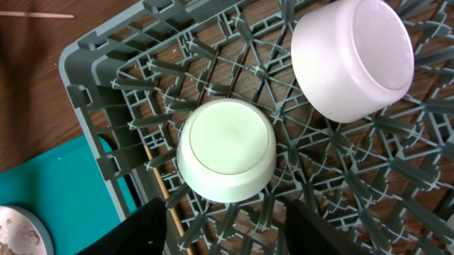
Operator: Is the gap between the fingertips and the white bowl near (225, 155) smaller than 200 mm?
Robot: Yes.
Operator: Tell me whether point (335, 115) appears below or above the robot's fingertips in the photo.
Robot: Above.
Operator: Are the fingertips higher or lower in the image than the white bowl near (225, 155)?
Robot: Lower.
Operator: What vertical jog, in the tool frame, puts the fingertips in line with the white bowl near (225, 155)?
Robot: Down: 49 mm.
